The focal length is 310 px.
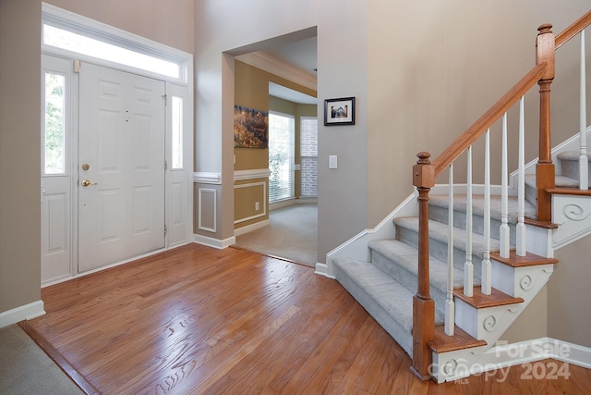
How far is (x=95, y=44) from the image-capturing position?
304 cm

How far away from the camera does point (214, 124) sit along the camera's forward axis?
385 cm

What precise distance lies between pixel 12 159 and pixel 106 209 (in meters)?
1.17

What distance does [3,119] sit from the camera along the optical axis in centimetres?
201

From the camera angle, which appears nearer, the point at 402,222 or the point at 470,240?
the point at 470,240

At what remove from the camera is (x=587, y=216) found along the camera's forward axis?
1.59 m

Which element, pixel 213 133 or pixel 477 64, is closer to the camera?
pixel 477 64

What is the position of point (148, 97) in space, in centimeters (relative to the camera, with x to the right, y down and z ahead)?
(-167, -113, 348)

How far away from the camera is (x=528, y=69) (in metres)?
2.64

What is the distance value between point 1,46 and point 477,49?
3.72 metres

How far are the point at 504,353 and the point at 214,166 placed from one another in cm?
333

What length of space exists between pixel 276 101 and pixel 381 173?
15.4 feet

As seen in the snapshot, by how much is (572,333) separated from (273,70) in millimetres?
4972

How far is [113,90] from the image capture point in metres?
3.15

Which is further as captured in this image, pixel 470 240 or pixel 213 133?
pixel 213 133

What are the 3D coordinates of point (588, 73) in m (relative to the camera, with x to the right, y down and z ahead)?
(2.29, -0.97, 2.39)

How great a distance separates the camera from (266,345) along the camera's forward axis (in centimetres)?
186

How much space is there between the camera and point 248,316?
7.23 feet

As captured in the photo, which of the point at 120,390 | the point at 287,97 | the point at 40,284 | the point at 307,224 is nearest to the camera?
the point at 120,390

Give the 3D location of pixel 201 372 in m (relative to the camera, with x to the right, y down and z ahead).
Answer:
(-0.49, 0.92, 1.62)

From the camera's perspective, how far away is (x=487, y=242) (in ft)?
5.30

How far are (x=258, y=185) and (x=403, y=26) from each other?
3206 millimetres

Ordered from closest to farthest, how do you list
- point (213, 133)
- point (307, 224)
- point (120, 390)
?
point (120, 390) → point (213, 133) → point (307, 224)
